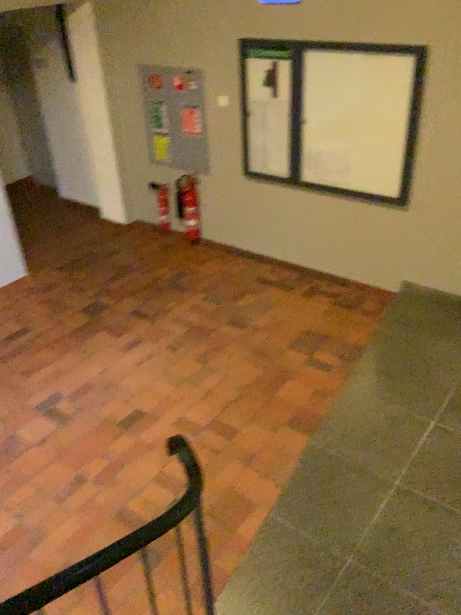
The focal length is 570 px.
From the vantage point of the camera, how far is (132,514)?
310 centimetres

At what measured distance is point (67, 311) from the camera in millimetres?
4914

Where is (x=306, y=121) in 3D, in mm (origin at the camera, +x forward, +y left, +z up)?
(4572, -620, 1504)

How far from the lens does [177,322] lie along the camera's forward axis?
4.69m

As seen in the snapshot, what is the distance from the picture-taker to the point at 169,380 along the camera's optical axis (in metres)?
4.07

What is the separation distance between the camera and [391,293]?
15.7ft

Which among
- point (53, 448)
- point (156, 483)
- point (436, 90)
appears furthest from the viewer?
point (436, 90)

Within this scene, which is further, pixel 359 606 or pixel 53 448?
pixel 53 448

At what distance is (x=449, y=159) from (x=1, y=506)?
367 cm

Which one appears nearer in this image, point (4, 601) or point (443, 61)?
point (4, 601)

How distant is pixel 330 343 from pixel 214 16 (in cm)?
288

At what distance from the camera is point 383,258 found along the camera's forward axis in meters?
4.73

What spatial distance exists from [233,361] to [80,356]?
1183 mm

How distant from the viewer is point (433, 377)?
369 cm

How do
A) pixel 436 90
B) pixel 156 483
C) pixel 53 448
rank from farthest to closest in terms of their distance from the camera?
pixel 436 90, pixel 53 448, pixel 156 483

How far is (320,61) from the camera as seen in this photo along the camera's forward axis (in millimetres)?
4246

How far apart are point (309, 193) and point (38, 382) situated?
270cm

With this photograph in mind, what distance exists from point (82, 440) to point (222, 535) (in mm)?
1134

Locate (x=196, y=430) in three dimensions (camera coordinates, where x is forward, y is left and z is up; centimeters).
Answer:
(364, 22, -79)

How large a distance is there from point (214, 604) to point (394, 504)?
1.03 m

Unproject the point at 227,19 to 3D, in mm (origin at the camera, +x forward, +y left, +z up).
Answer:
(4600, 21, 2365)

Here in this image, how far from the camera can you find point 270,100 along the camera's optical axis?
15.4ft

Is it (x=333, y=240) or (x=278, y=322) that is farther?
(x=333, y=240)
